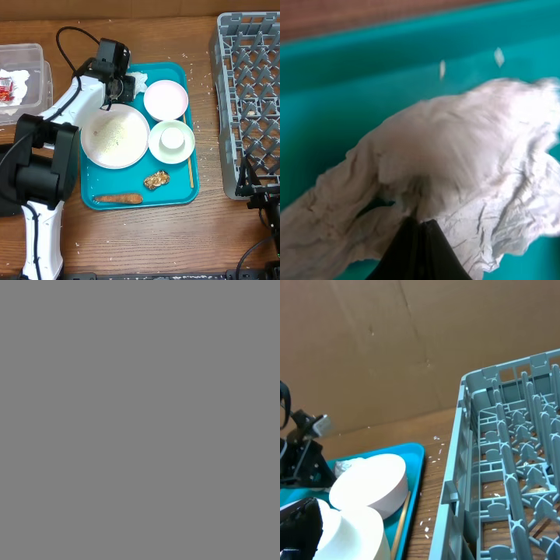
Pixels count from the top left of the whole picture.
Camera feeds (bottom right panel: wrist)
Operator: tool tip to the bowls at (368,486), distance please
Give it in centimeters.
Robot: 29.4 centimeters
